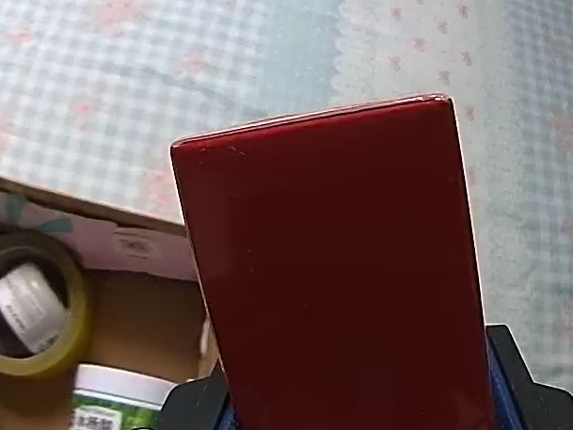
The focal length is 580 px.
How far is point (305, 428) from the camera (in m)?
0.08
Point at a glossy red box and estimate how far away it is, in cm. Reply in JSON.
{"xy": [328, 229], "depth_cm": 8.2}
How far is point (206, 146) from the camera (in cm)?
8.0
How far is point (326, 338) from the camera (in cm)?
8.2
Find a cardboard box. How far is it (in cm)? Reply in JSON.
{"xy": [135, 275], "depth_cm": 38.7}
